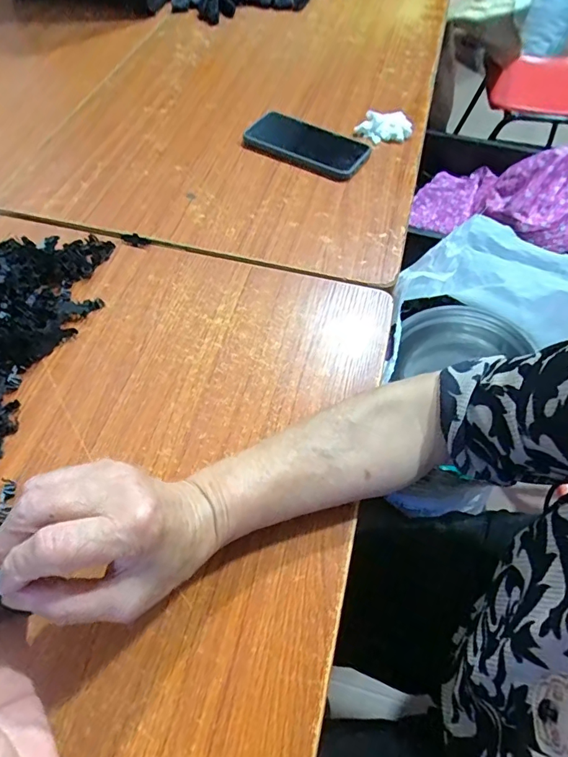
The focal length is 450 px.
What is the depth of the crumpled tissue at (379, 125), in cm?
61.8
